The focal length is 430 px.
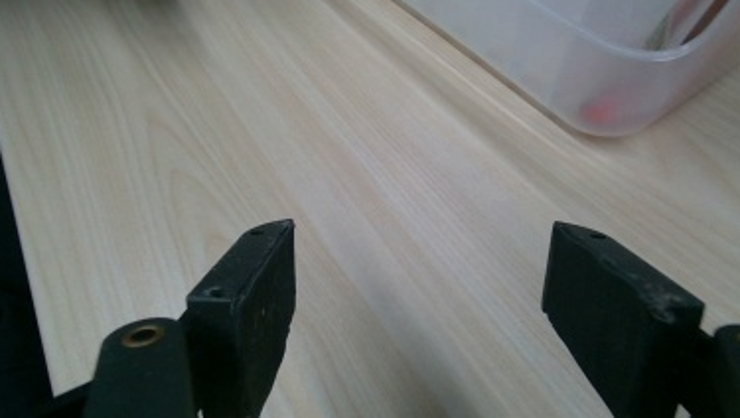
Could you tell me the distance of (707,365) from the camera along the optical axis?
6.3 cm

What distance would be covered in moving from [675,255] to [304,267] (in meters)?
0.138

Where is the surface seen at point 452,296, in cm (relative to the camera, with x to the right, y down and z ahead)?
(3.0, 3.2, 15.3)

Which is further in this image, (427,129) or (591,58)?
(427,129)

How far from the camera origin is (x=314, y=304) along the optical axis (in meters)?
0.157

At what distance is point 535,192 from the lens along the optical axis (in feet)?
0.570

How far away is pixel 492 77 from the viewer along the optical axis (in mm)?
211

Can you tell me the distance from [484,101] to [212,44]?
15.7 centimetres

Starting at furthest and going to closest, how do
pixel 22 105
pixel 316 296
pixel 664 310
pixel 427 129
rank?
pixel 22 105 → pixel 427 129 → pixel 316 296 → pixel 664 310

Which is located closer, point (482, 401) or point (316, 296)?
point (482, 401)

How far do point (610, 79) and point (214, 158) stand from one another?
0.167m

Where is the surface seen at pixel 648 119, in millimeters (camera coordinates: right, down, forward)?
(112, -36, 169)

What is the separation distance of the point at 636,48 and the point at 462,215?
0.083 metres

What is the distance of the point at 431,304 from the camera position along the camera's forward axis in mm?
152

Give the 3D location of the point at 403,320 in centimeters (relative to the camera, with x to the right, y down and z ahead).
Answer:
(1.2, 3.9, 15.0)

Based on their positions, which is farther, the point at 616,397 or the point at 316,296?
the point at 316,296

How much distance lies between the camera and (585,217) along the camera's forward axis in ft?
0.542

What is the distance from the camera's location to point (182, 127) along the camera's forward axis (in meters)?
0.213

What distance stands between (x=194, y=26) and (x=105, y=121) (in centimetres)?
8.0

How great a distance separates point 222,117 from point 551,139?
0.156 meters

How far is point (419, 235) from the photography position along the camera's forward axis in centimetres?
16.8

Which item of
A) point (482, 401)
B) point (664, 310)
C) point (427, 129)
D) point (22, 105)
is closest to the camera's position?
point (664, 310)

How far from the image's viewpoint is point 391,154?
19.1 cm
